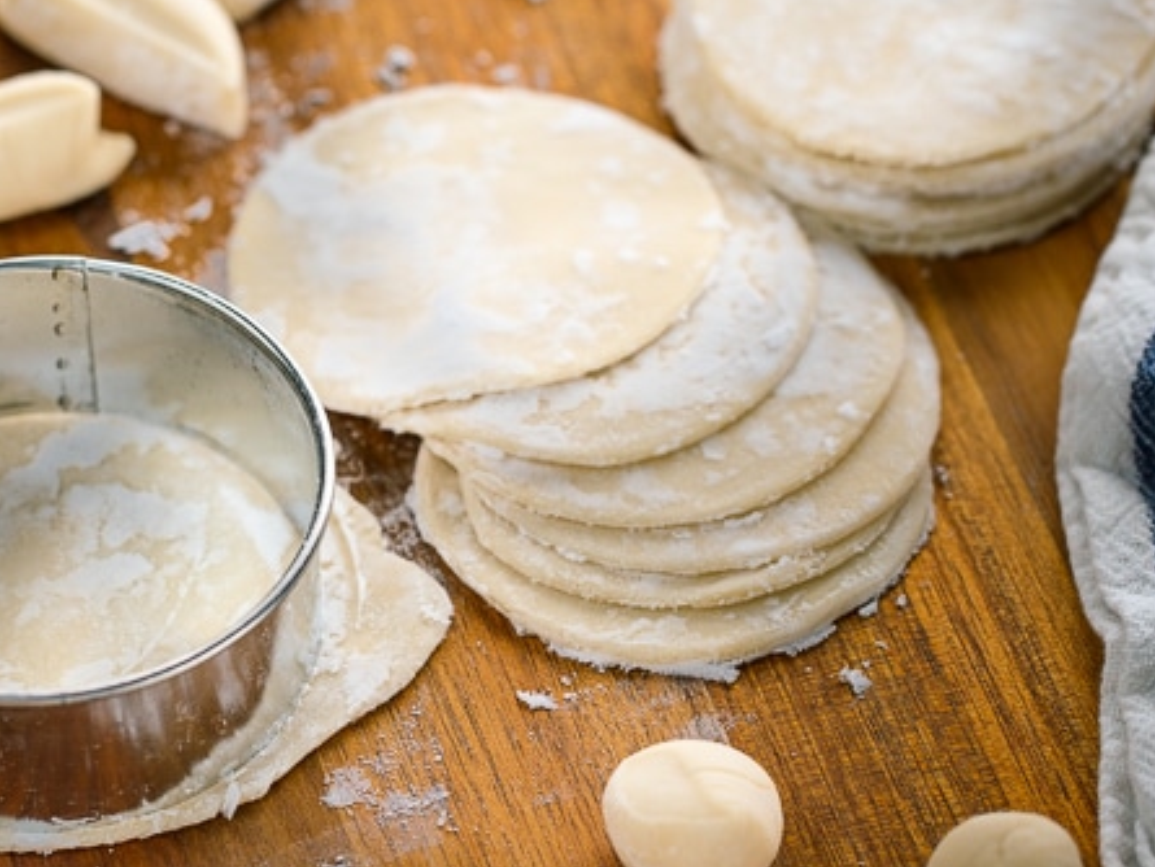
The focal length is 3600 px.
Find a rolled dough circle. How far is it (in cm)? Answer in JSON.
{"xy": [468, 242], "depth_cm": 59.9}
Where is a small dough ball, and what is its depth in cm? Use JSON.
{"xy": [694, 821], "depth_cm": 52.5}
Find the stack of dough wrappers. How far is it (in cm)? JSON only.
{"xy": [603, 372], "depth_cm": 57.5}
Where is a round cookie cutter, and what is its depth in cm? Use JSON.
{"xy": [19, 372], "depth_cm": 58.7}
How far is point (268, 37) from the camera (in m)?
0.656
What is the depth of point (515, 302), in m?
0.586
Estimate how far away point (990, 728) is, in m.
0.555
